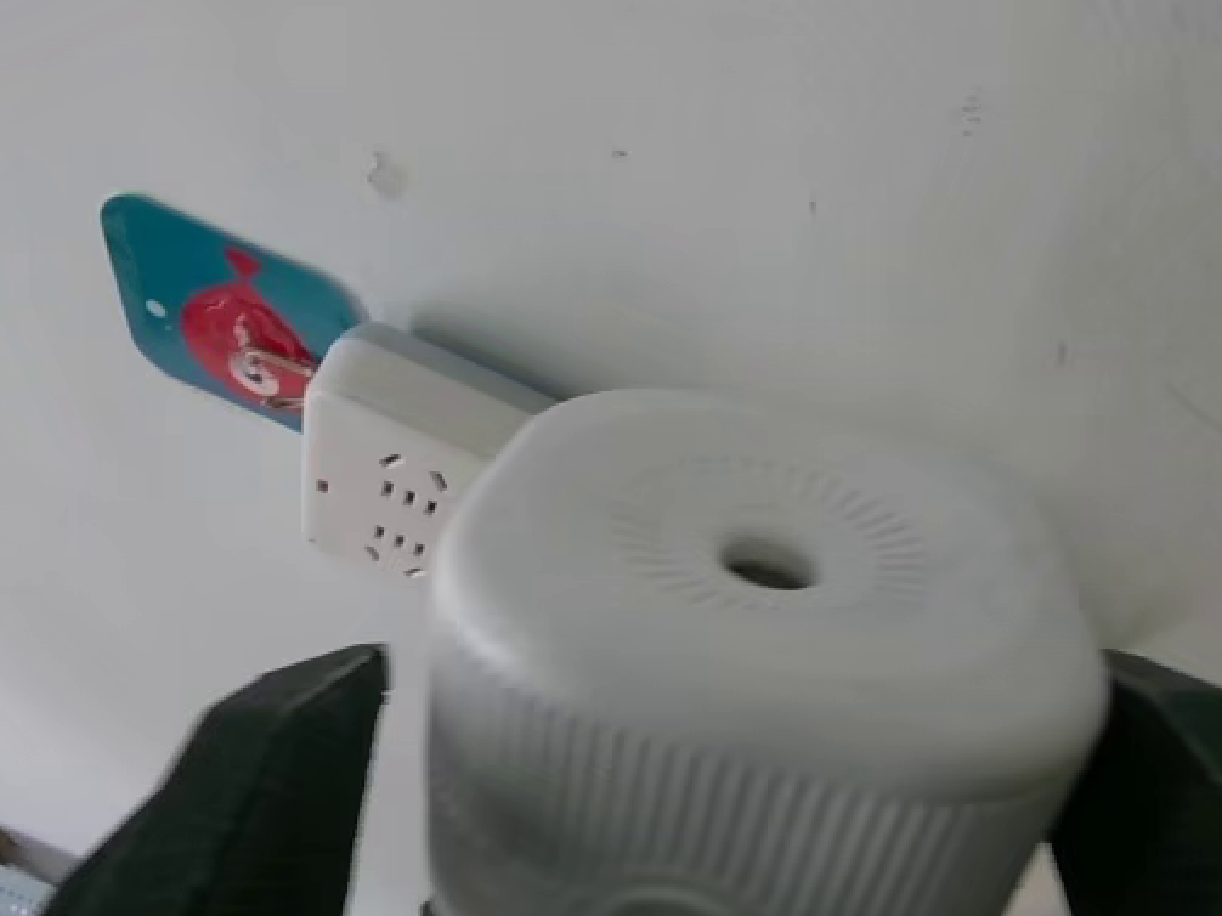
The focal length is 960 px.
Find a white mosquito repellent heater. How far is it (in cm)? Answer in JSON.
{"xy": [759, 720], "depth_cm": 6.8}
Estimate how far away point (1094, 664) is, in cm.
7.7
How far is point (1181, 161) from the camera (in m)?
0.166
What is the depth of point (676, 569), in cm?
8.0
